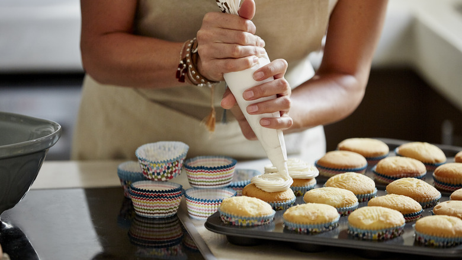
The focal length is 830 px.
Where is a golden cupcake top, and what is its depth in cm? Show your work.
Location: (311, 213)
Edge pixels: (282, 215), (337, 213)
Apparent size = √((337 − 282)² + (215 − 213)²) = 55 px
Actual size ≈ 6.7 cm
Depth = focal length × actual size / apparent size = 830 × 6.7 / 55 = 101.1 cm
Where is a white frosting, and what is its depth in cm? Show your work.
Location: (297, 169)
Edge pixels: (265, 166), (318, 171)
Apparent size = √((318 − 265)² + (171 − 166)²) = 53 px
Actual size ≈ 7.7 cm
Depth = focal length × actual size / apparent size = 830 × 7.7 / 53 = 120.6 cm
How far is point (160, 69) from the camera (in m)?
1.251
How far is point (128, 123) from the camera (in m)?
1.523
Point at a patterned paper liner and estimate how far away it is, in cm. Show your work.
Location: (376, 232)
Edge pixels: (348, 233), (403, 232)
Apparent size = √((403 − 348)² + (233 − 232)²) = 55 px
Actual size ≈ 6.6 cm
Depth = focal length × actual size / apparent size = 830 × 6.6 / 55 = 99.6 cm
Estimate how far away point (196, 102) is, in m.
1.427
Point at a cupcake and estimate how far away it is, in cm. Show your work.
Location: (375, 223)
Edge pixels: (348, 223), (404, 223)
Apparent size = 404 − 348 = 56 px
Actual size ≈ 6.7 cm
Depth = focal length × actual size / apparent size = 830 × 6.7 / 56 = 99.3 cm
